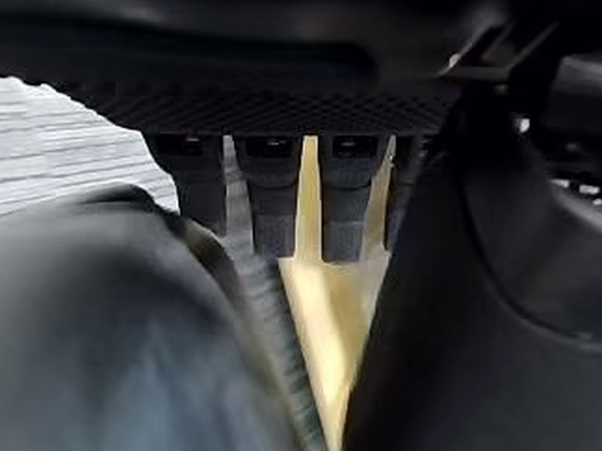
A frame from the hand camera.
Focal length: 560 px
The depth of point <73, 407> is 0.092 m.
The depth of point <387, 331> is 0.066 m.
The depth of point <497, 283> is 0.052 m.
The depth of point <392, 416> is 0.065 m.
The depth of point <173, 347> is 0.104 m.
